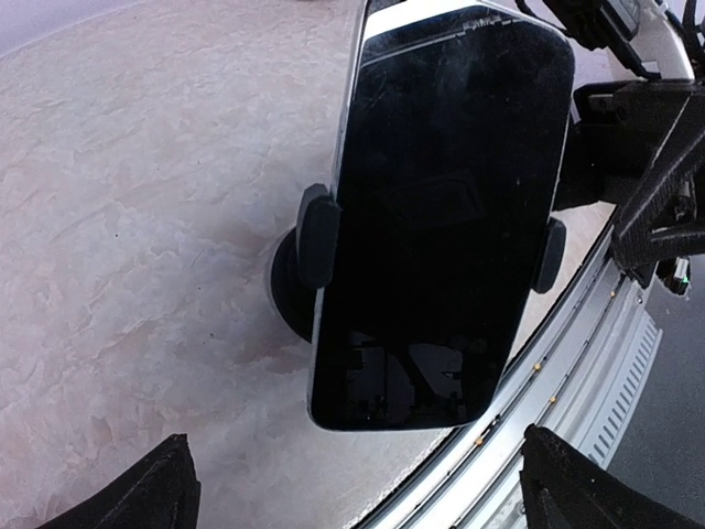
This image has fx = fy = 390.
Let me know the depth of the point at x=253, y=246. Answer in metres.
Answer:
approx. 0.287 metres
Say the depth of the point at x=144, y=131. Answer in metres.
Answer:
approx. 0.321 metres
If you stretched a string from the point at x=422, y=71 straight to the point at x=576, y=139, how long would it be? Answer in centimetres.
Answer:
approx. 13.0 centimetres
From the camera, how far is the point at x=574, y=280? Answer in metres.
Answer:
approx. 0.353 metres
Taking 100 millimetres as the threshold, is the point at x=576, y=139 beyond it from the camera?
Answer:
yes
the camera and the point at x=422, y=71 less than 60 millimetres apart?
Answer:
no
